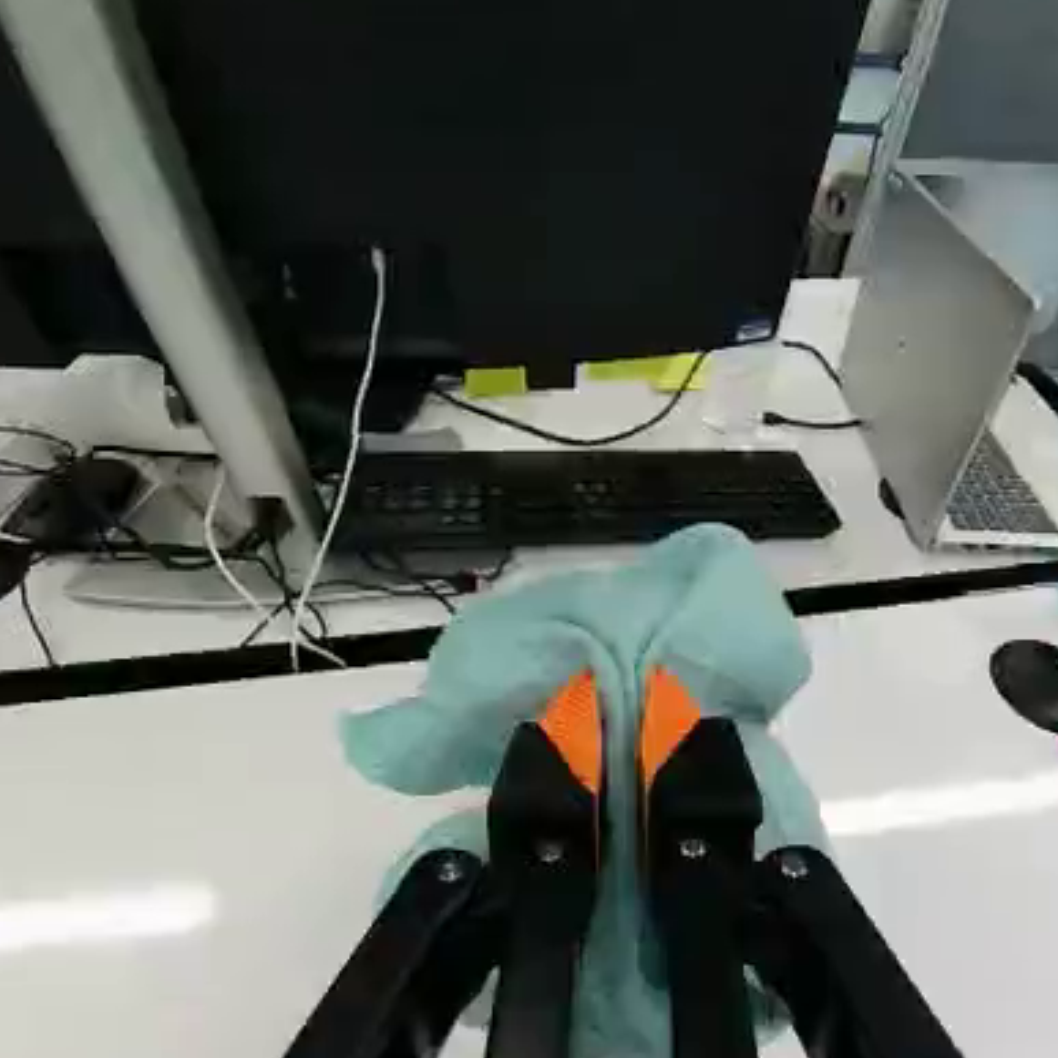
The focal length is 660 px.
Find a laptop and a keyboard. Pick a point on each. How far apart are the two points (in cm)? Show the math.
Laptop: at (922, 381), depth ≈ 57.3 cm
Keyboard: at (411, 498), depth ≈ 54.8 cm
Difference across the image ≈ 45.3 cm
Depth difference = 57.3 - 54.8 = 2.5 cm
Distance = √(difference across the image² + depth difference²) = √(45.3² + 2.5²) = 45.4 cm
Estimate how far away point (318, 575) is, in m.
0.510
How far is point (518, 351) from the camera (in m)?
0.497
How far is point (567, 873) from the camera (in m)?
0.122
